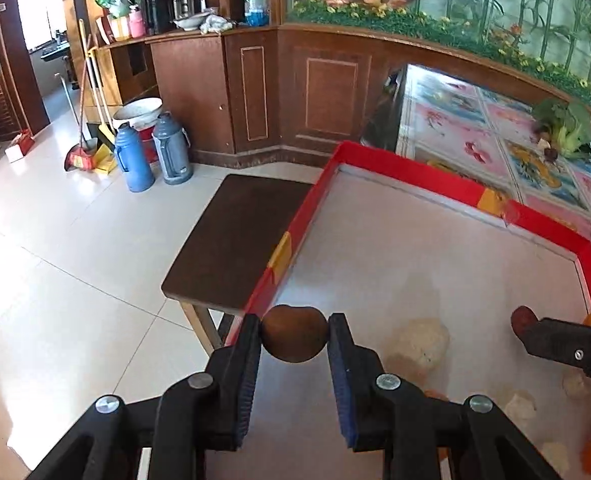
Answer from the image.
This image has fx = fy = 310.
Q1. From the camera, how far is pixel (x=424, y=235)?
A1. Roughly 20.6 centimetres.

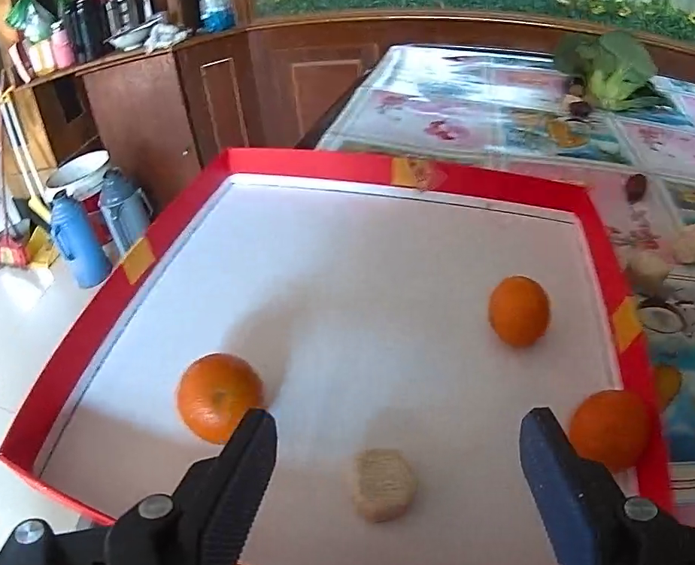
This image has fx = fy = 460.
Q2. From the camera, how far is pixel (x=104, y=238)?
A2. Roughly 155.9 centimetres.

